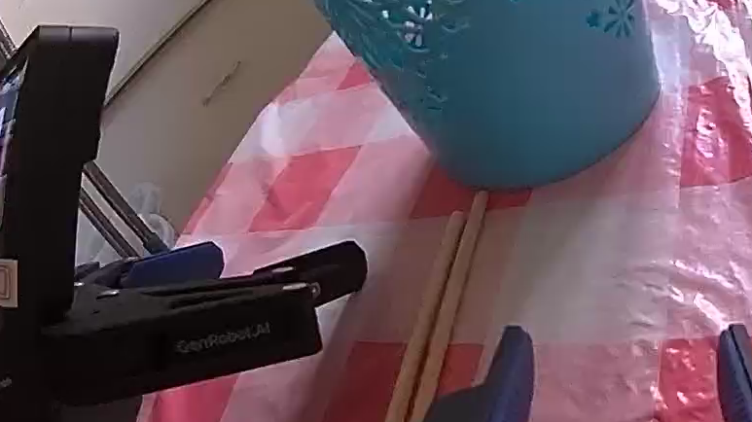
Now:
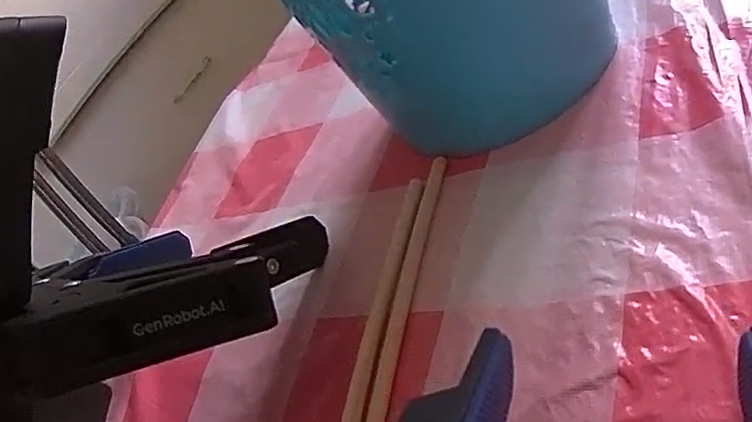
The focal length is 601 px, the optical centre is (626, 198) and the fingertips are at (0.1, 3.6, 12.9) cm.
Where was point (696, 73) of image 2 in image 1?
[737, 125]
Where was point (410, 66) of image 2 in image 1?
[458, 102]
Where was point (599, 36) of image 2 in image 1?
[643, 82]
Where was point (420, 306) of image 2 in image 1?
[460, 338]
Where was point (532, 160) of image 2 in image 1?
[574, 202]
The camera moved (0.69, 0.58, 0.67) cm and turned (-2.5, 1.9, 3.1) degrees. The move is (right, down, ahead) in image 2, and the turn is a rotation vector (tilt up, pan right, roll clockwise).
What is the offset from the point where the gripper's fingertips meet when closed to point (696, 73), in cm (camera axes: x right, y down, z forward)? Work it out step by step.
Match in image 1: (737, 125)
Lens distortion: small
With the camera's turn undone = (737, 125) rotated by (2.5, -1.9, -3.1) degrees = (712, 93)
Disparity in y = 93 - 73 = 20 px
Pixels from centre = 93 - 198 = -105 px
Depth = (focal length * move down - pixels from centre * move ahead) / disparity = (601 * 0.58 - (-105) * 0.67) / 20 = (348.58 - (-70.35)) / 20 = 418.93 / 20 = 20.9 cm
Right of the camera = (x - centre x) * depth / focal length = (696 - 626) * 20.9 / 601 = 2.4 cm
Down from the camera = (y - centre y) * depth / focal length = (73 - 198) * 20.9 / 601 = -4.3 cm
From the fingertips = (right, down, depth) - fingertips = (2.4, -4.3, 20.9) - (0.1, 3.6, 12.9) = (2.3, -7.9, 8.0) cm
Between the fingers? no
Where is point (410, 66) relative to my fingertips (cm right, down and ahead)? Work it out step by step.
Match in image 1: (458, 102)
Lens distortion: too large to triangulate
Estimated depth: about 18.1 cm
Right of the camera: about -7.0 cm
Down from the camera: about -4.2 cm
From the fingertips = (right, down, depth) - fingertips = (-7.0, -4.2, 18.1) - (0.1, 3.6, 12.9) = (-7.1, -7.8, 5.2) cm
Between the fingers? no
